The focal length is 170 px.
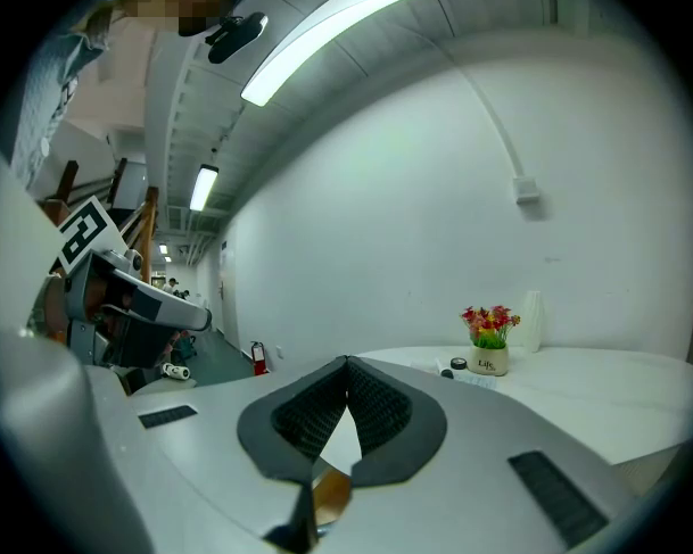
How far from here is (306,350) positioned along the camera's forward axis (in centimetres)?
121.6

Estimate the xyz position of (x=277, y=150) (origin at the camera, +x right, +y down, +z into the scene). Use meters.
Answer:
(-0.804, -1.451, 1.648)

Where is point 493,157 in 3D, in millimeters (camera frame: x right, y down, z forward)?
(583, -477, 473)

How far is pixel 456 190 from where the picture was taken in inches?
23.11

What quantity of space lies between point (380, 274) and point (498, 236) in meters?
0.528

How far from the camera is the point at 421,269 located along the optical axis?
694 mm

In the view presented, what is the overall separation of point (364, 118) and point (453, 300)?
118.0 cm

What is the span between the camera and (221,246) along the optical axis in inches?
124.36

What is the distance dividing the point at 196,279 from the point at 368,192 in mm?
6070

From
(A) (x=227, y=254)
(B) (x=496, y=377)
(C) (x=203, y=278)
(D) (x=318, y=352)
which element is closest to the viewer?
(B) (x=496, y=377)

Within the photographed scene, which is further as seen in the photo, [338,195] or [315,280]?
[315,280]

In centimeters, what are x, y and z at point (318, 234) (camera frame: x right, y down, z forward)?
(-19.0, -28.1, 112.3)

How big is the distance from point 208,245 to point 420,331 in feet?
18.998

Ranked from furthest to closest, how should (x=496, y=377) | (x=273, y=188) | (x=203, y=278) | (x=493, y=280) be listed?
(x=203, y=278) > (x=273, y=188) > (x=493, y=280) > (x=496, y=377)

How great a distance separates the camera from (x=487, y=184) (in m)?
0.505

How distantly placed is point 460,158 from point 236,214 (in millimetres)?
3071

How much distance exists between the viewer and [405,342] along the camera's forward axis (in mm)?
734

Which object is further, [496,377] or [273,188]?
[273,188]

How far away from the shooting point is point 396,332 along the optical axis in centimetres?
76.5

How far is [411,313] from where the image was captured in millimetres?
722

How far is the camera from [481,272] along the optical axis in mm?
541

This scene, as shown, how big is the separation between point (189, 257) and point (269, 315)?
494.5 cm

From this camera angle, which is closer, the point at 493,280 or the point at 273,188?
the point at 493,280
